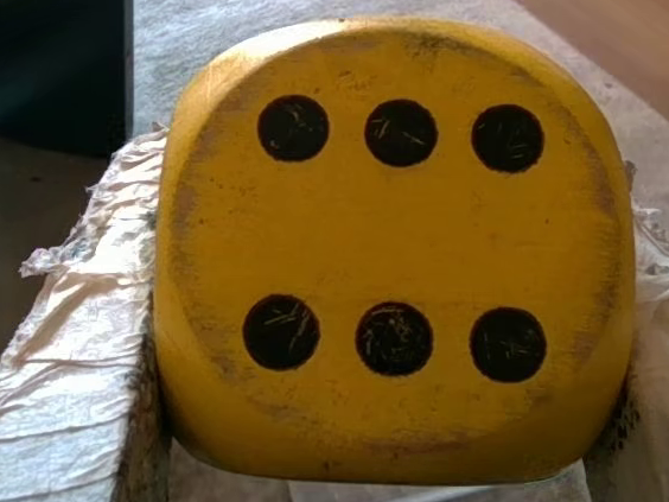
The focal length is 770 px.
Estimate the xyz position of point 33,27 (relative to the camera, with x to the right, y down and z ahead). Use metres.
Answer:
(-0.351, -0.259, 0.851)

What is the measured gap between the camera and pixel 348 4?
1.253 meters

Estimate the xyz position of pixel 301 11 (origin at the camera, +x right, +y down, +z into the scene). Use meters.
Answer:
(-0.058, -0.398, 1.240)

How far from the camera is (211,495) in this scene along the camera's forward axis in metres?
0.729

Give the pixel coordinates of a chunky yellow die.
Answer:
(388, 247)

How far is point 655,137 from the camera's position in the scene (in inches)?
42.93

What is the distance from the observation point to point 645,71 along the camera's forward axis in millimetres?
1189

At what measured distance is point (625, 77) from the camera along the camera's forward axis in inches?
46.41

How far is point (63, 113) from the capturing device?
95.5cm

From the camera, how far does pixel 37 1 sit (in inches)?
32.09

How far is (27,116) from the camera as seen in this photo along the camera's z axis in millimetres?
981
